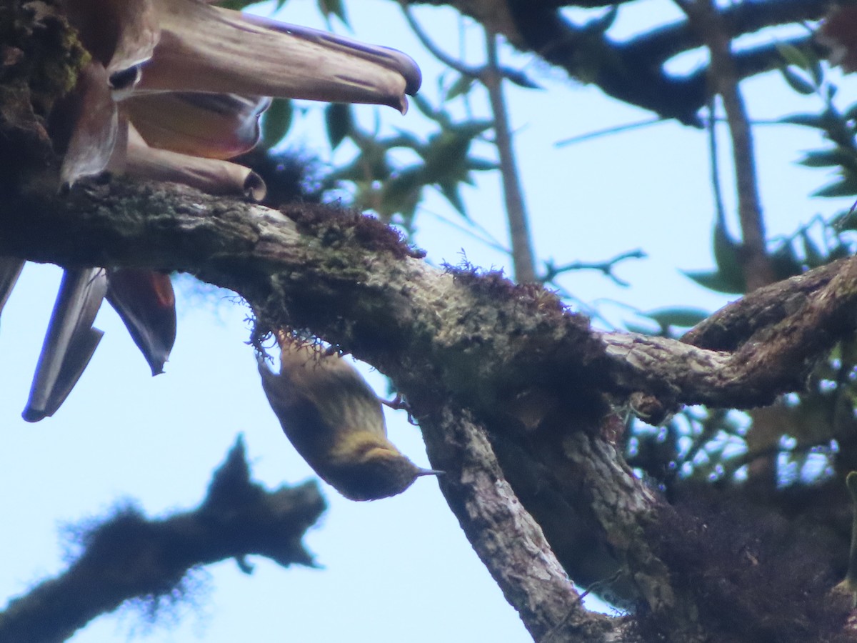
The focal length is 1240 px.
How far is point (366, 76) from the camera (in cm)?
59.4
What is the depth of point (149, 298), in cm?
64.9
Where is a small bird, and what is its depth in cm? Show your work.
Pixel: (336, 424)
Edge pixels: (278, 334), (396, 494)
Size in pixels = sqrt((396 - 278)**2 + (494 - 334)**2) = 199 px
Physical size ~ 11.8 cm
Distance = focal length * physical size / size in pixels = 1240 * 11.8 / 199 = 73.5 cm
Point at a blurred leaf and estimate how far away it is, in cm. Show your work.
Pixel: (276, 121)
Edge pixels: (266, 148), (284, 98)
Size in pixels = sqrt((284 - 266)**2 + (148 - 98)**2) = 53 px
Physical size ~ 3.7 cm
Distance = focal length * physical size / size in pixels = 1240 * 3.7 / 53 = 86.6 cm
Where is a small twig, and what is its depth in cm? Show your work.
Pixel: (509, 171)
Edge pixels: (487, 28), (528, 282)
Size in pixels = sqrt((528 - 487)**2 + (282 - 28)**2) = 257 px
Physical size ~ 17.8 cm
Distance = focal length * physical size / size in pixels = 1240 * 17.8 / 257 = 85.9 cm
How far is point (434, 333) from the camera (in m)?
0.594
